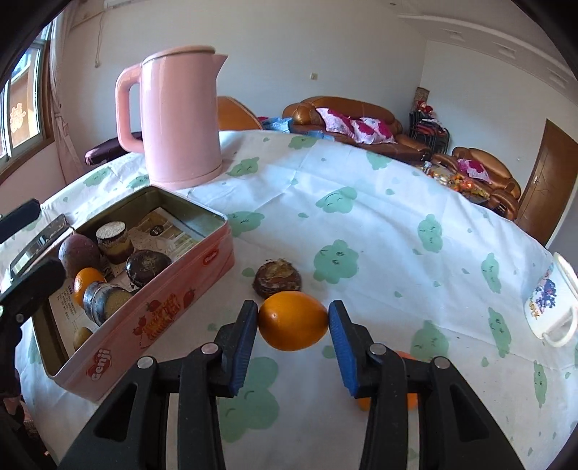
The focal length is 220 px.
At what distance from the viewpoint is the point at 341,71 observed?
2.238 meters

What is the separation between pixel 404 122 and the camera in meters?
3.294

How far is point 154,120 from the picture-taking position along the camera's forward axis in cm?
24.6

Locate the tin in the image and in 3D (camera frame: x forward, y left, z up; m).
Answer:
(202, 260), at (0.161, 0.068, -0.009)

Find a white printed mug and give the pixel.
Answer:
(549, 307)

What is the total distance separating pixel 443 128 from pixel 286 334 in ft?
14.213

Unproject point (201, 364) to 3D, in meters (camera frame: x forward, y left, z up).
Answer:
(0.066, 0.032, -0.041)

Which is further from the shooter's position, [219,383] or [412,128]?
[412,128]

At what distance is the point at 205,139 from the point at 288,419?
360 millimetres

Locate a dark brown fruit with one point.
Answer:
[277,279]

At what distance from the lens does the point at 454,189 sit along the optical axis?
4.610 feet

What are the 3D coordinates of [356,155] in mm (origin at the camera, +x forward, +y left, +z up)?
(328, -105, 152)

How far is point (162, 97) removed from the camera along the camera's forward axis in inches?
8.74

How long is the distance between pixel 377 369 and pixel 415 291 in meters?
0.161

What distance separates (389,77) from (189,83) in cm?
391.1

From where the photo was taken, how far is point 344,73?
7.465 feet

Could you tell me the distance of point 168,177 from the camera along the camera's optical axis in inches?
11.83

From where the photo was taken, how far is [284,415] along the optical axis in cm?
11.1

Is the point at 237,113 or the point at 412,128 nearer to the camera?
the point at 237,113

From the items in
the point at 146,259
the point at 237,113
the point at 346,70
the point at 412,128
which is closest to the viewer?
the point at 146,259
